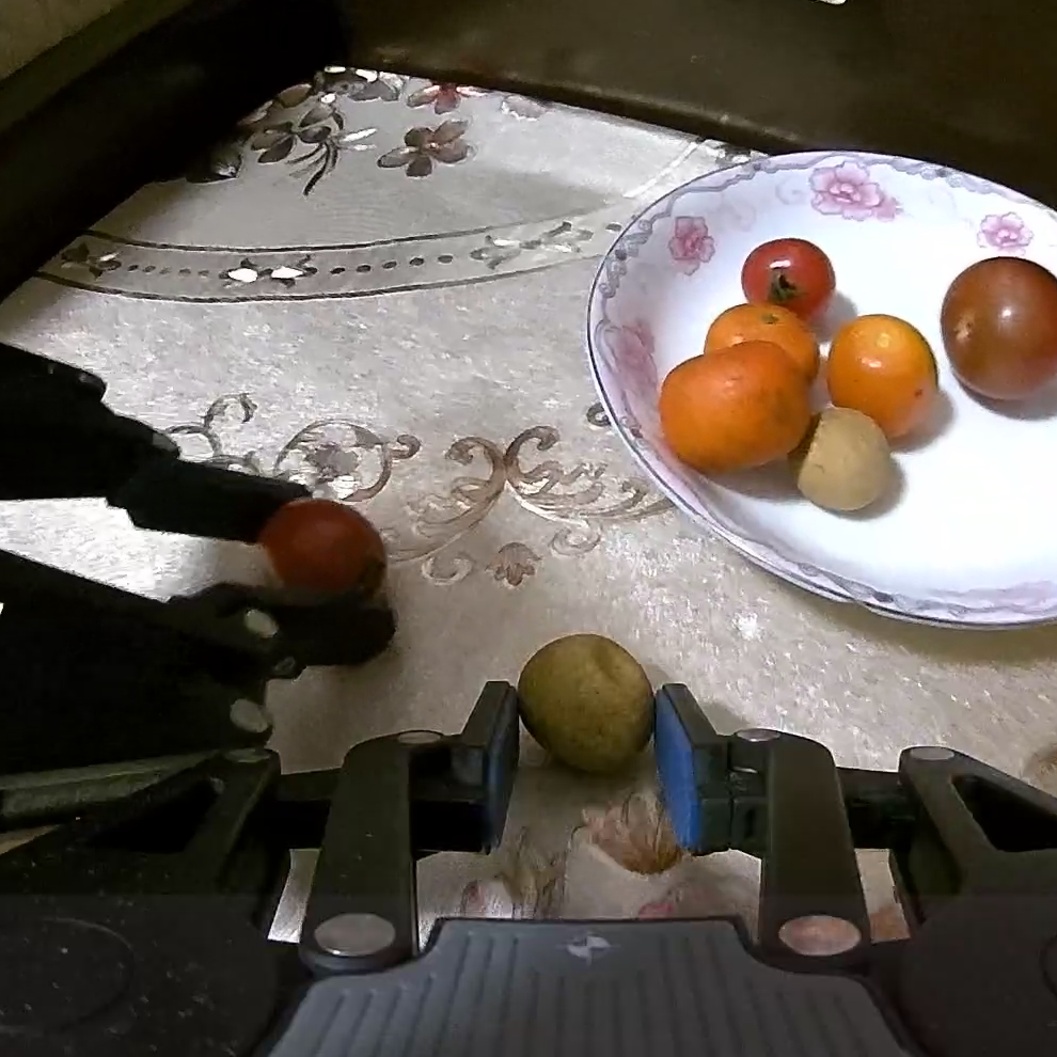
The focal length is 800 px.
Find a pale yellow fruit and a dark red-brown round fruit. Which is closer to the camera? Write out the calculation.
Pale yellow fruit: at (585, 695), depth ≈ 13.4 cm
Dark red-brown round fruit: at (1012, 334), depth ≈ 18.8 cm
Comparison: 13.4 < 18.8
Answer: pale yellow fruit
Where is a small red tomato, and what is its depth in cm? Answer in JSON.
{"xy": [792, 277], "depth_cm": 21.1}
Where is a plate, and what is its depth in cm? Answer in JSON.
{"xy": [1047, 507], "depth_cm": 18.6}
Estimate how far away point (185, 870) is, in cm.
6.0
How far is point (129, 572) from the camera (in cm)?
20.1
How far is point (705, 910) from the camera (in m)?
0.147
